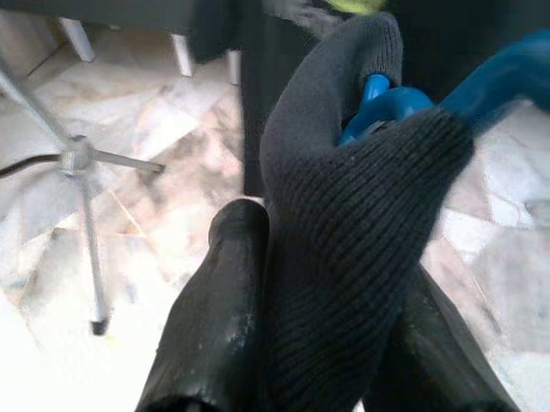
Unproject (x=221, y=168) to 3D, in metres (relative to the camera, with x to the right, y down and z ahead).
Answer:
(-0.150, -0.108, 0.963)

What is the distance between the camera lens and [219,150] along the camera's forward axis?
3.293 feet

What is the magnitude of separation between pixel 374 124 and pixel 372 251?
0.048 metres

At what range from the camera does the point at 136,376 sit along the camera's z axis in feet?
2.161

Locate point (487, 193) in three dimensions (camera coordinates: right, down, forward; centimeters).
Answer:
(60.5, -3.9, 96.9)

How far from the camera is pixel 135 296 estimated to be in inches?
29.30

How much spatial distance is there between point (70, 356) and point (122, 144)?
582mm

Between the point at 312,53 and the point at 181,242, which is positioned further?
the point at 181,242

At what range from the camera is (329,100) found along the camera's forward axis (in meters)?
0.091

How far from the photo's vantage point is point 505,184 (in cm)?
98.8

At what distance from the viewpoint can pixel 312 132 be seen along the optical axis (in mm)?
74

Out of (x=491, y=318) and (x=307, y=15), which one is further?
(x=491, y=318)

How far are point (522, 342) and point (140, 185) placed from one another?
98.0 centimetres

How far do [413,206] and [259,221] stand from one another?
0.039 meters

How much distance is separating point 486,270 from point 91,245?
0.889 metres

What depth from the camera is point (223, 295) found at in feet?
0.182

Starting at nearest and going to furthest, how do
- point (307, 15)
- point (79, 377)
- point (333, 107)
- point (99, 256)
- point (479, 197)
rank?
point (333, 107) < point (307, 15) < point (79, 377) < point (99, 256) < point (479, 197)

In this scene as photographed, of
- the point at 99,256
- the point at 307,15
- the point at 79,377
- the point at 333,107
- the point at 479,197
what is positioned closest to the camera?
the point at 333,107

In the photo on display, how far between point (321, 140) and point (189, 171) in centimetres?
91.9

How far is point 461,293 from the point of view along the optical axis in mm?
798

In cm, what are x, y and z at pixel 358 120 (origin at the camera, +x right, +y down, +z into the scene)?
(2.3, -2.3, 9.3)

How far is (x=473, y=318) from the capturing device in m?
0.766

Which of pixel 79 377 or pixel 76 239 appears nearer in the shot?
pixel 79 377
